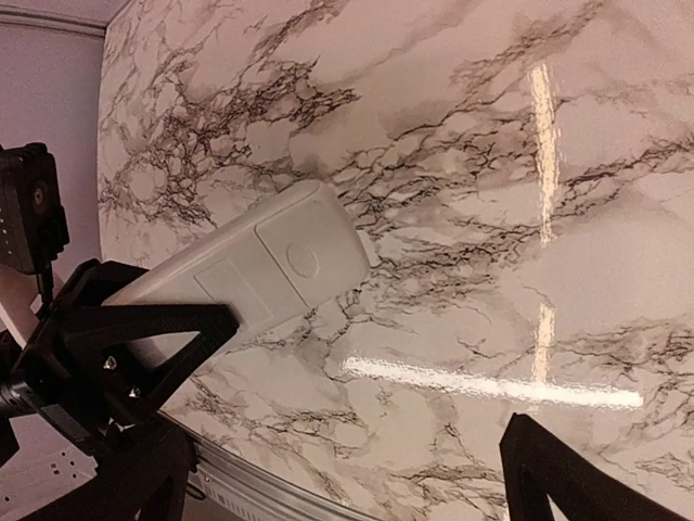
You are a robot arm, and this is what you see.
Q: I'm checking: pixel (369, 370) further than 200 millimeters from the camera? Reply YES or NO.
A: YES
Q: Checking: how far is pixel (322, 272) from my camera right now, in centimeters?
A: 16.4
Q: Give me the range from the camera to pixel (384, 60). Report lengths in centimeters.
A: 25.1
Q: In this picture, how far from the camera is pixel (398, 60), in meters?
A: 0.245
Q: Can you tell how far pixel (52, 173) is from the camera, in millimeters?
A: 135
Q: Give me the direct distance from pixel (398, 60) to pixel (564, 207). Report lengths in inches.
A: 6.1
